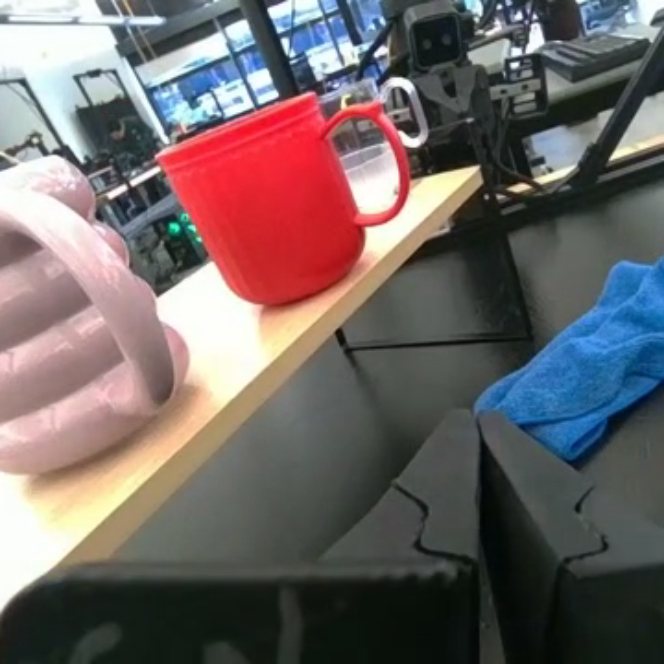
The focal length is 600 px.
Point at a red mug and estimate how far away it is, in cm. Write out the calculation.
Location: (255, 174)
Edge pixels: (259, 111), (342, 276)
Apparent size = sqrt((342 - 259)^2 + (276 - 111)^2) = 185 px
Physical size: about 8.9 cm
Depth = focal length * physical size / apparent size = 600 * 8.9 / 185 = 28.9 cm
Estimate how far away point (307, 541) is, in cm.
37.8
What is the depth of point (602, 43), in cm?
116.4
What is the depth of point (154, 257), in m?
5.238
